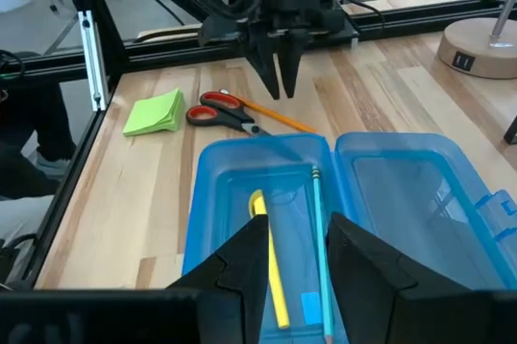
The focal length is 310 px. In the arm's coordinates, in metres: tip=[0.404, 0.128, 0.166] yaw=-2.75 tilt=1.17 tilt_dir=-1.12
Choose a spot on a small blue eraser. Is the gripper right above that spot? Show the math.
Small blue eraser: pixel (312, 307)
Going straight down, the gripper lands: below the picture
Error right in the picture ≈ 0.002 m
Error up in the picture ≈ 0.041 m
Picture right, in the arm's axes = (cos(yaw), sin(yaw)) = (cos(-2.75), sin(-2.75)) = (-0.924, -0.382)
Picture up, in the arm's axes = (-sin(yaw), cos(yaw)) = (0.382, -0.924)
Move = error right * picture right + error up * picture up = 0.002 * (-0.924, -0.382) + 0.041 * (0.382, -0.924) = (0.014, -0.039) m
New position = tip + move = (0.404, 0.128) + (0.014, -0.039) = (0.418, 0.089) m
Length of the move = sqrt(0.014^2 + (-0.039)^2) = 0.041 m
Lined up (within 0.02 m)? 0.041 >= 0.02, so no
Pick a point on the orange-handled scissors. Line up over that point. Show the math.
Orange-handled scissors: pixel (222, 110)
Going straight down, the gripper lands: below the picture
Error right in the picture ≈ -0.098 m
Error up in the picture ≈ 0.310 m
Picture right, in the arm's axes = (cos(yaw), sin(yaw)) = (cos(-2.75), sin(-2.75)) = (-0.924, -0.382)
Picture up, in the arm's axes = (-sin(yaw), cos(yaw)) = (0.382, -0.924)
Move = error right * picture right + error up * picture up = -0.098 * (-0.924, -0.382) + 0.310 * (0.382, -0.924) = (0.209, -0.249) m
New position = tip + move = (0.404, 0.128) + (0.209, -0.249) = (0.613, -0.121) m
Length of the move = sqrt(0.209^2 + (-0.249)^2) = 0.325 m
Lined up already (within 0.02 m)? 0.325 >= 0.02, so no
